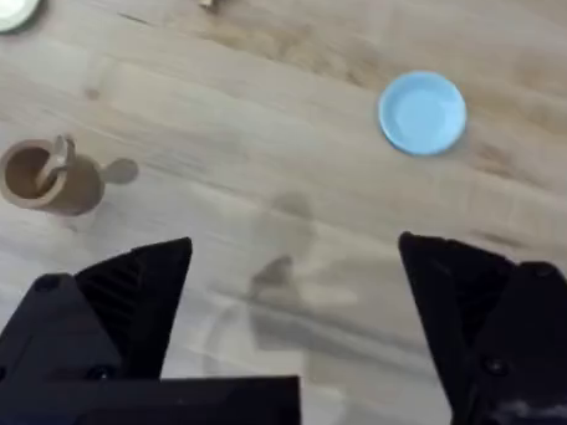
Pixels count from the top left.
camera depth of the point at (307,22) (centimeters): 43.8
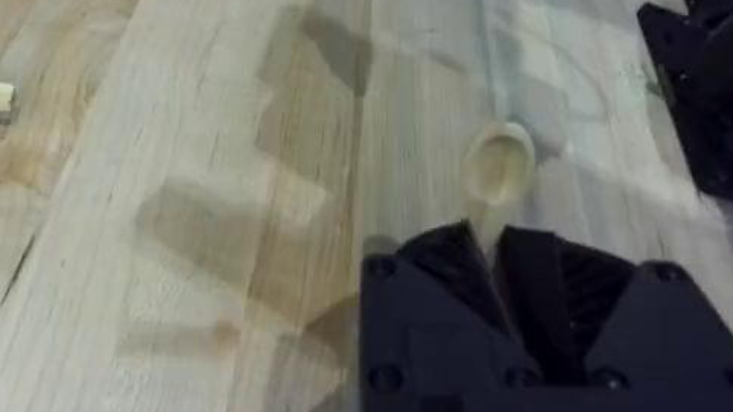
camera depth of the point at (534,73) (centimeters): 39.8
